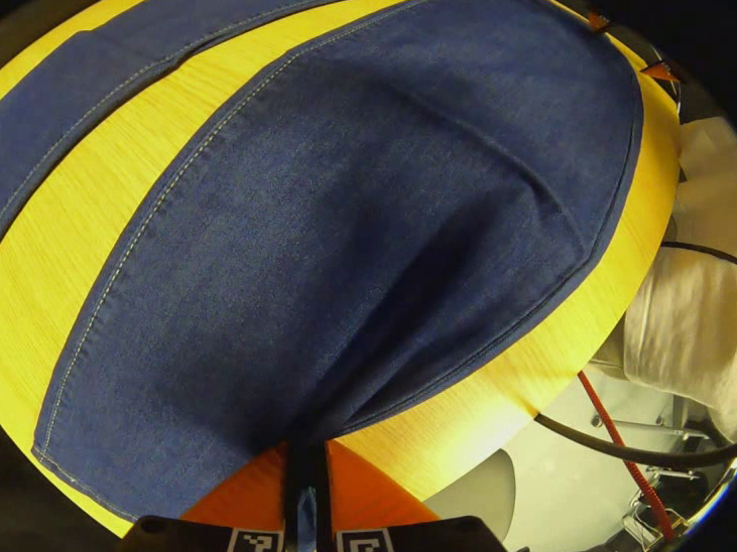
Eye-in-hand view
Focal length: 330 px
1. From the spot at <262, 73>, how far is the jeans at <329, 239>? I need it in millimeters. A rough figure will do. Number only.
108
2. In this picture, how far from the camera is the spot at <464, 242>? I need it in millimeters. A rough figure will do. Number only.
129
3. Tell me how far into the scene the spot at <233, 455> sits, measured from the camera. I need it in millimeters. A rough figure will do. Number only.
110
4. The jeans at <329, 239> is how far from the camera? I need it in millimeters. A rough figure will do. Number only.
122
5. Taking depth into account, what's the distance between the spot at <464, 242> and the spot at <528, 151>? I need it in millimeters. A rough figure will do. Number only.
71
